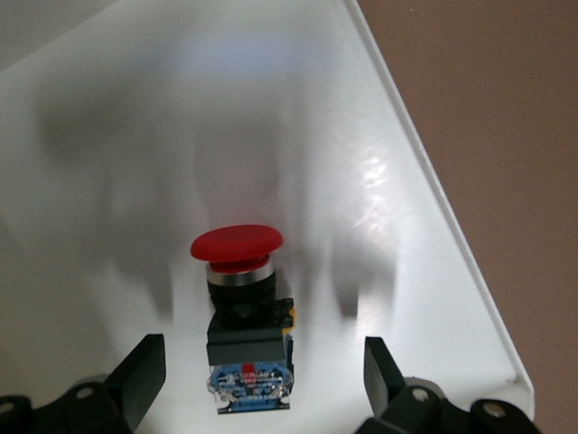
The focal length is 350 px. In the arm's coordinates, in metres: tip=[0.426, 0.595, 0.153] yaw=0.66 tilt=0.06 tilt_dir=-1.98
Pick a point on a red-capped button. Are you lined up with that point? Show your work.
Red-capped button: at (244, 243)
Where the gripper would land: (268, 345)
Gap right in the image ≈ -0.007 m
Gap up in the image ≈ 0.051 m
Image right, in the arm's axes = (cos(yaw), sin(yaw)) = (cos(0.66), sin(0.66)) = (0.790, 0.613)
Image up, in the arm's axes = (-sin(yaw), cos(yaw)) = (-0.613, 0.790)
Move = gap right * image right + gap up * image up = -0.007 * (0.790, 0.613) + 0.051 * (-0.613, 0.790) = (-0.037, 0.036) m
Goal = tip + move = (0.426, 0.595) + (-0.037, 0.036) = (0.389, 0.631) m
Length of the move = sqrt((-0.037)^2 + 0.036^2) = 0.052 m
Lined up (within 0.02 m)? 0.052 >= 0.02, so no
